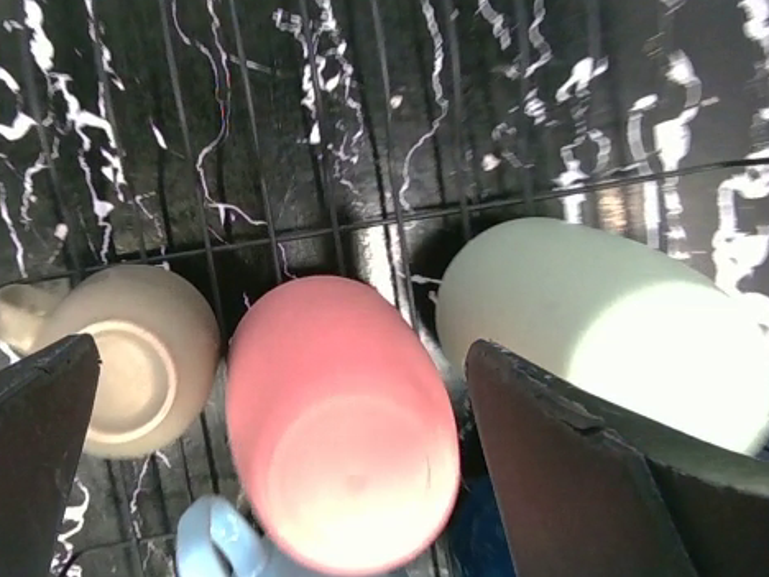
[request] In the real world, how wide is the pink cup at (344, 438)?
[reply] 60 mm
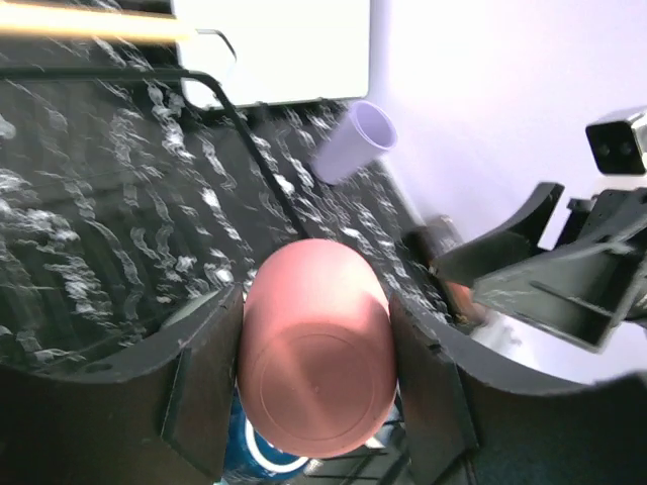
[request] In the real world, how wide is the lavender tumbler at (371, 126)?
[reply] 75 mm
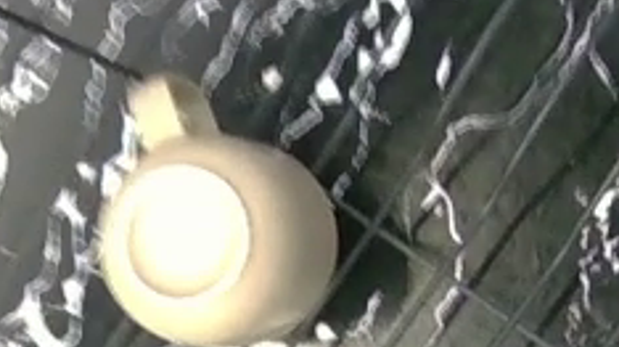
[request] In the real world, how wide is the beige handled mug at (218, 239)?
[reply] 69 mm
